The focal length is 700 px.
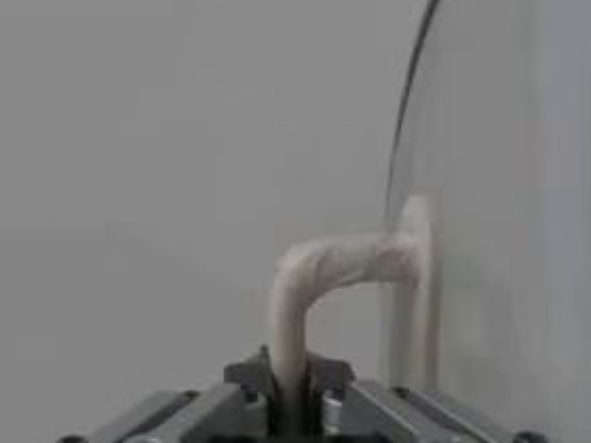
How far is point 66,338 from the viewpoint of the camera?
0.571 metres

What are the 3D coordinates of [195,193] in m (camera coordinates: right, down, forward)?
(-0.083, -0.023, 0.563)

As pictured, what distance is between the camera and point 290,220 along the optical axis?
571 millimetres

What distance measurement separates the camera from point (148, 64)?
548 millimetres

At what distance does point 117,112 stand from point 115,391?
0.763ft

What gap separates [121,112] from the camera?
55.2 cm

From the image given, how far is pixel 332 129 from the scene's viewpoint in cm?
56.4

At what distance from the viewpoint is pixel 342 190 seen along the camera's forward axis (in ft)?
1.873

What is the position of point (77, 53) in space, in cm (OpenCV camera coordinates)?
(-17.6, -13.5, 54.4)

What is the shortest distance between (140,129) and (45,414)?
0.255m

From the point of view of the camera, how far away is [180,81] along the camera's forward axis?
55.1 cm

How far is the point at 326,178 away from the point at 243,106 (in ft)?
0.290

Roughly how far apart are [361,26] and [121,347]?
1.076 ft

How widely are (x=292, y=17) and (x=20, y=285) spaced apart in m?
0.313

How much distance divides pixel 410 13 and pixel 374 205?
0.156 metres

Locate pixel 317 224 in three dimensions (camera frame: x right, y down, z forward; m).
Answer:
(0.017, 0.002, 0.573)

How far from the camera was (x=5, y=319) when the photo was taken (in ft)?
1.857

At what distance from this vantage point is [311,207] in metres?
0.571
